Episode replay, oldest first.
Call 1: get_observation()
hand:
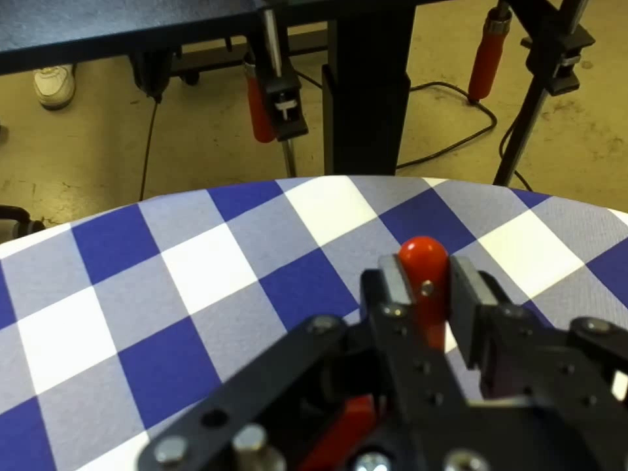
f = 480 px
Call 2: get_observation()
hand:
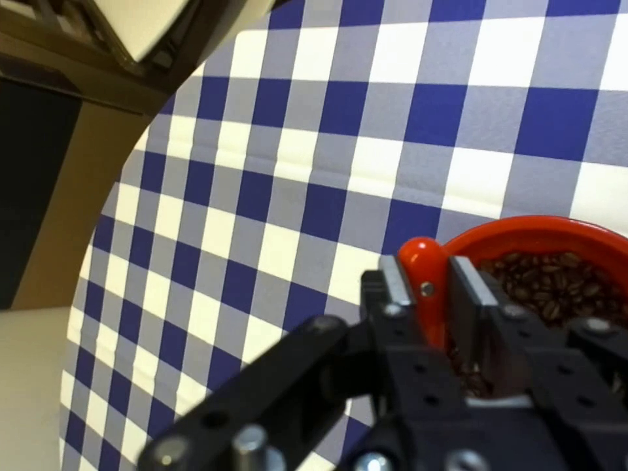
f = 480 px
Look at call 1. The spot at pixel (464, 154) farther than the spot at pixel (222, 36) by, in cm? 101.4 centimetres
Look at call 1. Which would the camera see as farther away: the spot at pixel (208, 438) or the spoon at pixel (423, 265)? the spoon at pixel (423, 265)
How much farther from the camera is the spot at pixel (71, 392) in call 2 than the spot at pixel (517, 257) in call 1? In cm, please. 37.8 centimetres
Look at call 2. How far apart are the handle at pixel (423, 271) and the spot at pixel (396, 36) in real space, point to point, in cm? 25.6 centimetres
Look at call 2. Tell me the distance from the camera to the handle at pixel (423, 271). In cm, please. 16.1 centimetres
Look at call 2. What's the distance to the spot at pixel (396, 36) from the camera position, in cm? 35.8 centimetres
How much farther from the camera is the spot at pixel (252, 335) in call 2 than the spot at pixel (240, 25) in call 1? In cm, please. 14.9 centimetres
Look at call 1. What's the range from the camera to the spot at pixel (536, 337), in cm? 11.3 centimetres
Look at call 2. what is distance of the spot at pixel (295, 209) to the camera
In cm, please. 41.4 centimetres
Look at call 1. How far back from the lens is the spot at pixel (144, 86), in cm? 38.0 centimetres
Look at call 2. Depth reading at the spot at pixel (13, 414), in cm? 93.9 centimetres
